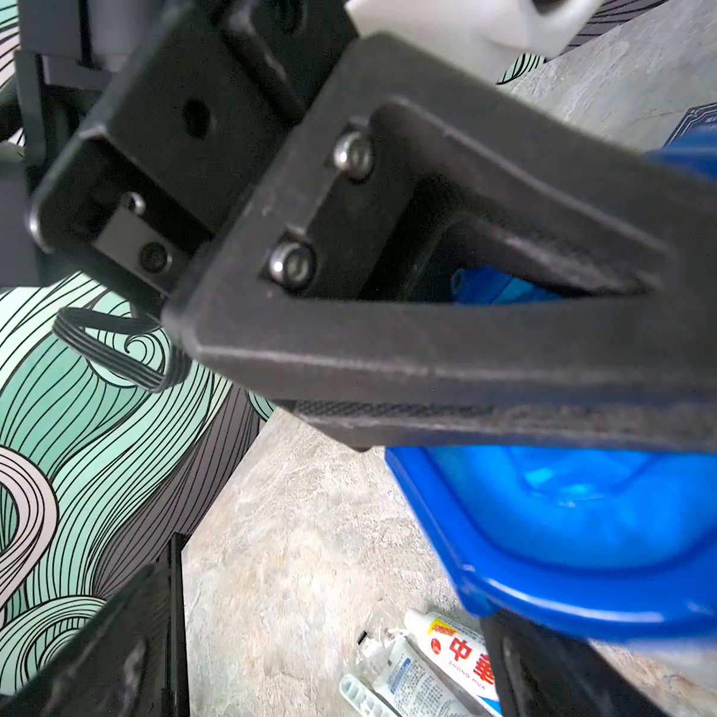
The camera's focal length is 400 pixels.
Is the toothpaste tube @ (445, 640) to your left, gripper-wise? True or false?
False.
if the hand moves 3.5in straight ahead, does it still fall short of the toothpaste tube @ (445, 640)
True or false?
False.
